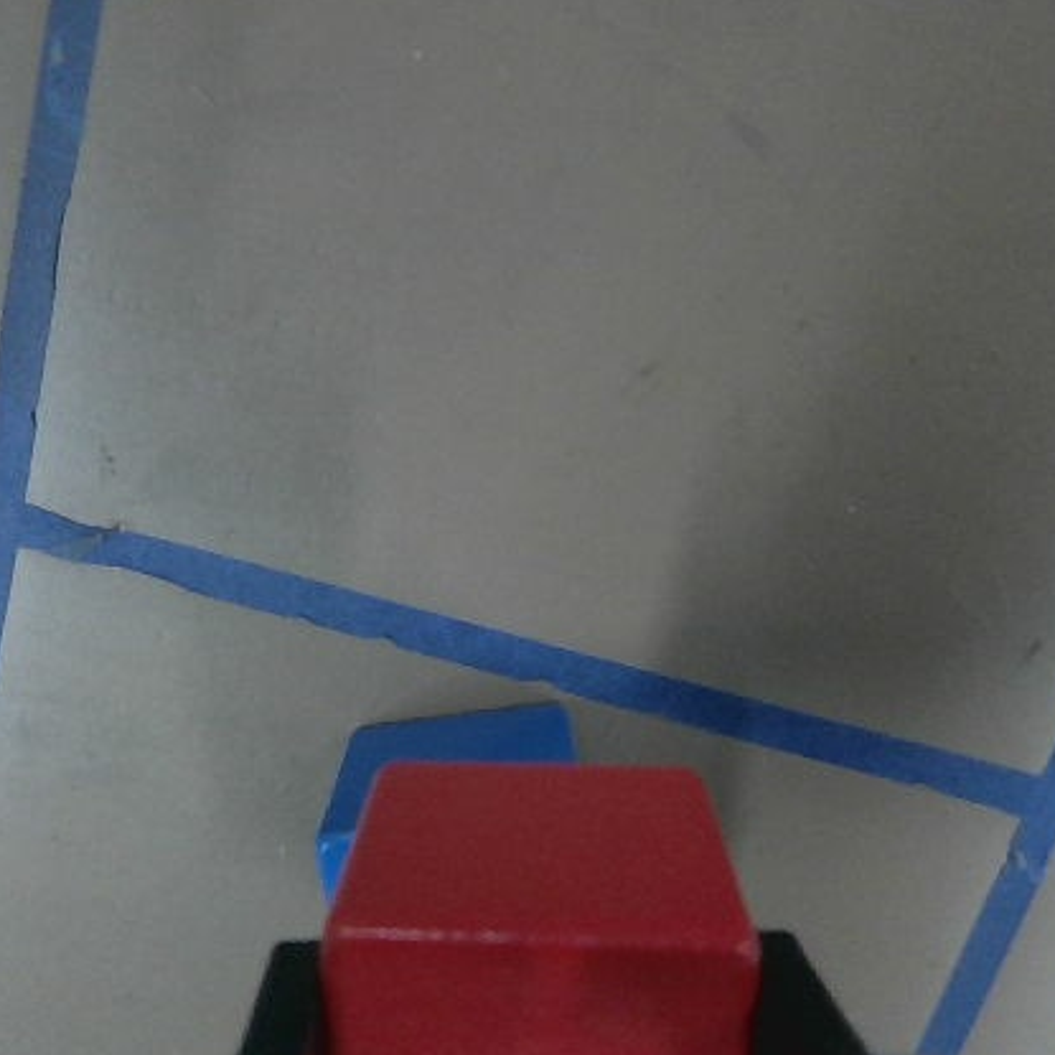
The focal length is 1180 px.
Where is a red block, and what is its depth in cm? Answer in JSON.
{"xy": [542, 944], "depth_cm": 13.0}
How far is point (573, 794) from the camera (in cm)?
16.7
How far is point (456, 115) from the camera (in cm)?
22.6
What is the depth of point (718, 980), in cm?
13.0
